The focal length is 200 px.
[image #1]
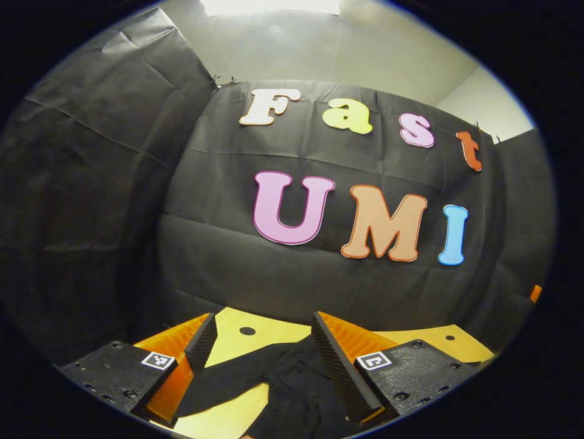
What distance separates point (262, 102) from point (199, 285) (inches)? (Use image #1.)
40.6
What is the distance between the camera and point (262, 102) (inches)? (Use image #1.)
32.9
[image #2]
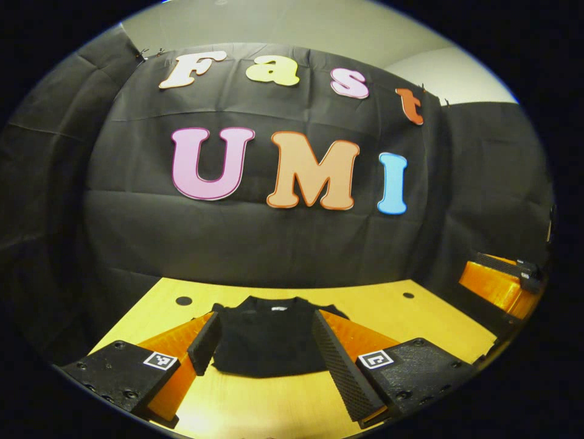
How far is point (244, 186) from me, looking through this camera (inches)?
24.5
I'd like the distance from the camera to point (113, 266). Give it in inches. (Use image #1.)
15.9
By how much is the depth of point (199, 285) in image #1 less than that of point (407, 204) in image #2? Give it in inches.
5.5
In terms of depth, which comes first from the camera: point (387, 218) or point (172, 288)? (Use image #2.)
point (172, 288)
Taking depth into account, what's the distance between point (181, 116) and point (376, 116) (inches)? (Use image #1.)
37.4
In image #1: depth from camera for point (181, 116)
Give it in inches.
26.7
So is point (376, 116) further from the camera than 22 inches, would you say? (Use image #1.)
yes
